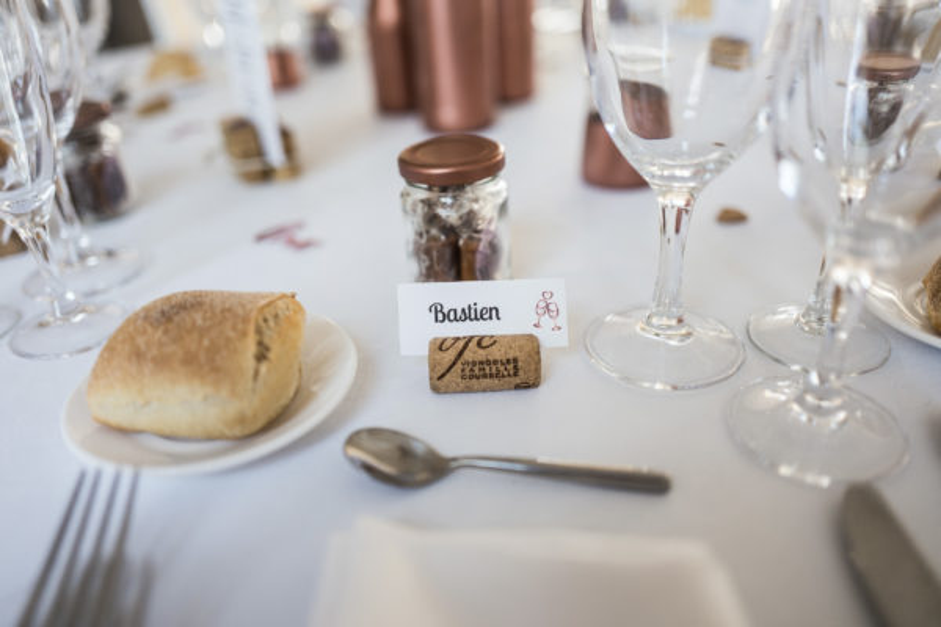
The glass jar at x=455, y=209 — how wide is it in reality in cm? Leave out the unit.
5.0
Tell me how far it is between the metal spoon at x=435, y=466 and the stemmed glassware at x=808, y=333. (Unit: cm) Leave out the unit.
19.5
What does the stemmed glassware at x=808, y=333 measure across in cm? Leave out the unit.
6.8
What's the real length of the crusty bread roll at x=201, y=366, longest dimension in cm? Leave out the unit.
8.5
Length of the straight line joining the glass jar at x=455, y=209 and the white round plate at x=225, y=453 in cm? Leave out the unit.
16.0
Between the place card at x=482, y=311 and the crusty bread roll at x=201, y=366, what's the distance in cm? Leave out the unit.
12.3
